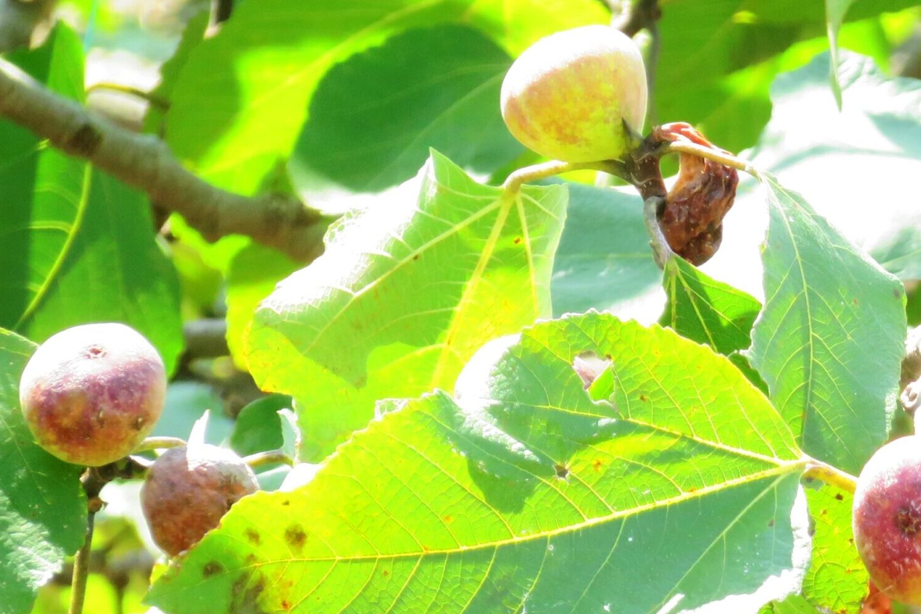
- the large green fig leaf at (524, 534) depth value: 410 mm
